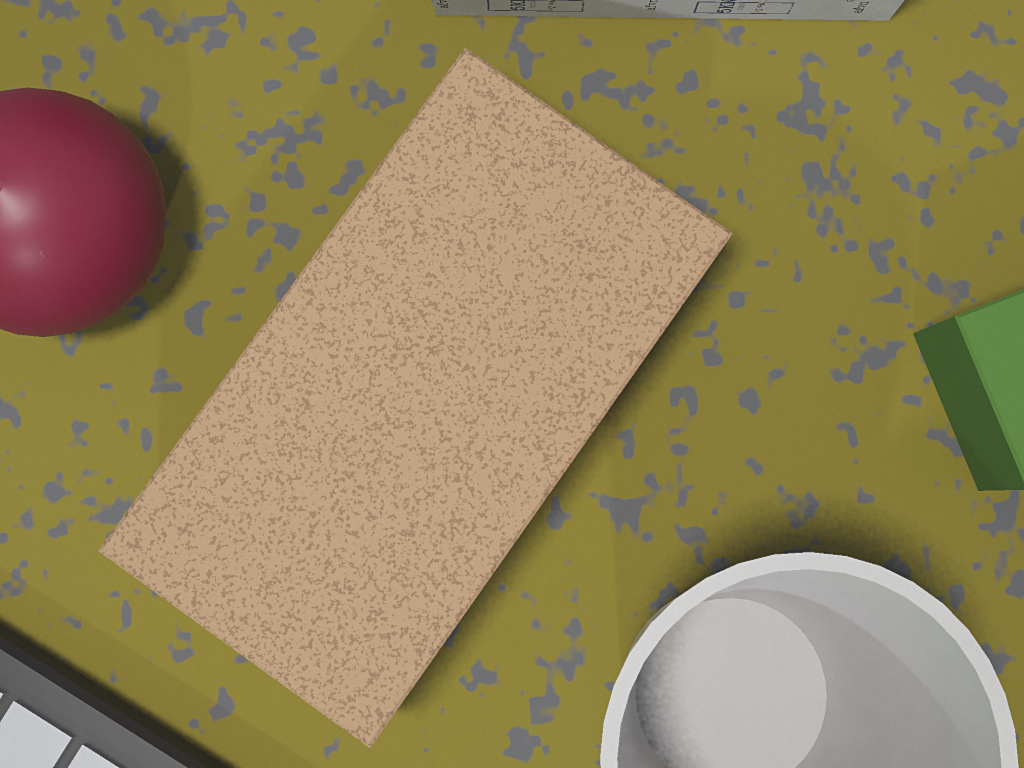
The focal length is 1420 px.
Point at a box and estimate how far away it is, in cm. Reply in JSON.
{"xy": [415, 396], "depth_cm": 30.1}
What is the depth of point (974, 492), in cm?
35.2
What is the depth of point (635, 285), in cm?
30.3
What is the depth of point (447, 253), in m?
0.30
